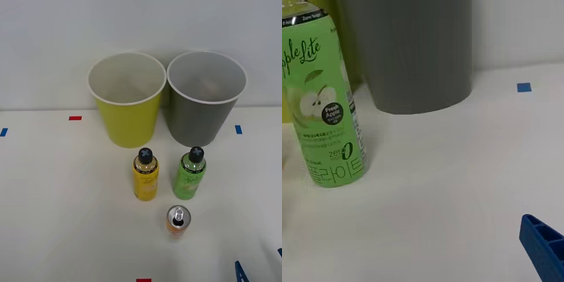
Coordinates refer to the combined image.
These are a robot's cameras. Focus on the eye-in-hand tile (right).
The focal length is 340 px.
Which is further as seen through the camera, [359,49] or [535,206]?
[359,49]

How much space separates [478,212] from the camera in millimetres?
280

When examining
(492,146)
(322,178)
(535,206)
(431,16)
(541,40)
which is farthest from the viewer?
(541,40)

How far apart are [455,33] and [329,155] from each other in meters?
0.238

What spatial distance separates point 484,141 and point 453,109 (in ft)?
0.350

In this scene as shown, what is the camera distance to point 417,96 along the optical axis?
18.23 inches

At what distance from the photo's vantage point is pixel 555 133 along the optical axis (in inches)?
14.74

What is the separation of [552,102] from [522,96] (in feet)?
0.137

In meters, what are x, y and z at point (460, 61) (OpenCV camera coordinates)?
(0.051, -0.110, 0.468)

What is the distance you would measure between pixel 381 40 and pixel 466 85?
0.142 meters

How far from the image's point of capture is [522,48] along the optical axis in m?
0.584

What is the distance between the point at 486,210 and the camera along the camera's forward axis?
11.06 inches

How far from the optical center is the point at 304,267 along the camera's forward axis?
0.249 meters

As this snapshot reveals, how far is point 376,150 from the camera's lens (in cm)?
39.6

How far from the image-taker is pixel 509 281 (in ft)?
0.721

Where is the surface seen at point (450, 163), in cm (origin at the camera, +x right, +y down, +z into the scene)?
(2.8, 2.3, 35.0)

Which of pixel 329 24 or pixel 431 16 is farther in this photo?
pixel 431 16

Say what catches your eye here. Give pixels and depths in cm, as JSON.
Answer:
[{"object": "gray bin", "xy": [410, 22], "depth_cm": 41.3}, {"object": "green bottle", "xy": [320, 100], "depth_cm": 29.6}]
